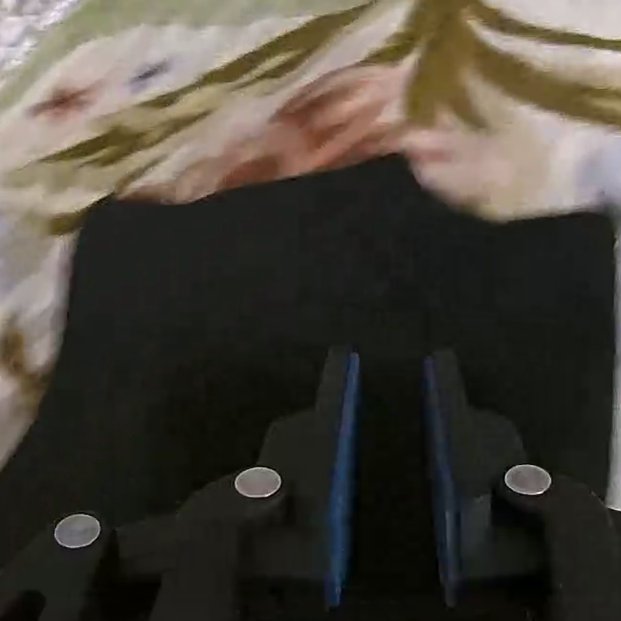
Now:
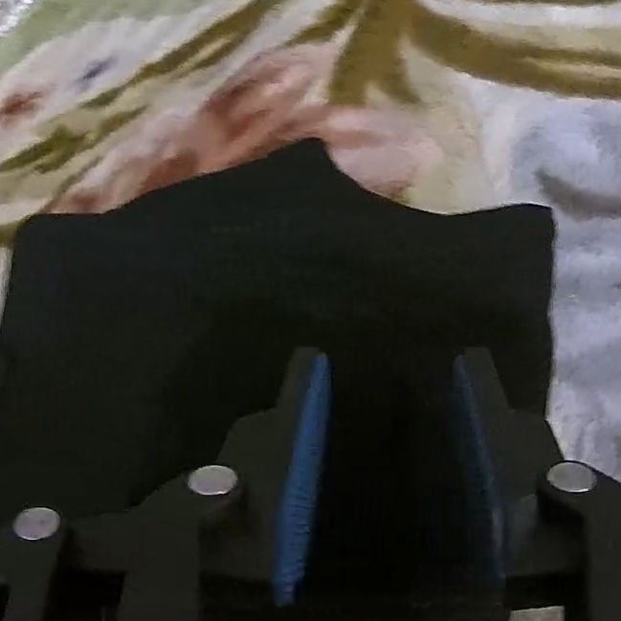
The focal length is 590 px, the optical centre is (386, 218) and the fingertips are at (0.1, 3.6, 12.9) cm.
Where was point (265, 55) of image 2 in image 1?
[338, 72]
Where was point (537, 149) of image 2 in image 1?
[596, 175]
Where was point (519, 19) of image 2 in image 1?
[572, 60]
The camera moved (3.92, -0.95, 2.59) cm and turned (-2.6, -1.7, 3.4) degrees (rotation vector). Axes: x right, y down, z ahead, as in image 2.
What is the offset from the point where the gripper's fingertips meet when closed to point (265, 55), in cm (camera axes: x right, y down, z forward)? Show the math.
Same point in image 1: (338, 72)
Lens distortion: small
Without the rotation = (338, 72) rotated by (2.6, 1.7, -3.4) degrees = (346, 46)
Shift in x = 346 − 265 = 81 px
Pixels from centre = 346 − 386 = -40 px
Depth = (focal length × move right − pixels from centre × move ahead) ÷ shift = (590 × 3.92 − (-40) × 2.59) ÷ 81 = (2312.8 − (-103.6)) ÷ 81 = 2416.4 ÷ 81 = 29.8 cm
Right of the camera ≈ -6.4 cm
Down from the camera ≈ -8.6 cm
Offset = (right, down, depth) − fingertips = (-6.4, -8.6, 29.8) − (0.1, 3.6, 12.9) = (-6.5, -12.2, 16.9) cm
Would closing now pinch that exact spot? no
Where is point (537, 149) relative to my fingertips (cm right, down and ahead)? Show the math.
Same point in image 1: (596, 175)
Lens distortion: too large to triangulate
Estimated depth ≈ 20.4 cm
Right of the camera ≈ 5.4 cm
Down from the camera ≈ -2.5 cm
Offset = (right, down, depth) − fingertips = (5.4, -2.5, 20.4) − (0.1, 3.6, 12.9) = (5.3, -6.1, 7.5) cm
Would closing now pinch that exact spot? no
